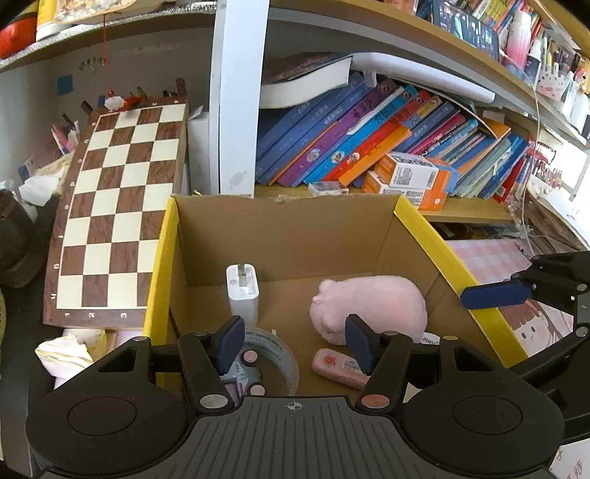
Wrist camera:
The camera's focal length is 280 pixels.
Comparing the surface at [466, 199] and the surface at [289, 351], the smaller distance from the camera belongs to the surface at [289, 351].
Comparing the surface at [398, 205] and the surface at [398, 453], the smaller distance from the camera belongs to the surface at [398, 453].
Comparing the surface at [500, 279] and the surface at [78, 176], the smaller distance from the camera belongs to the surface at [78, 176].
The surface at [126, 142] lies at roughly 261mm from the camera.
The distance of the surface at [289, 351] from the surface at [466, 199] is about 525mm.
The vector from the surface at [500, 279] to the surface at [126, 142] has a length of 607mm.
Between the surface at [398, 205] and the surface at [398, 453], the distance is 278mm.
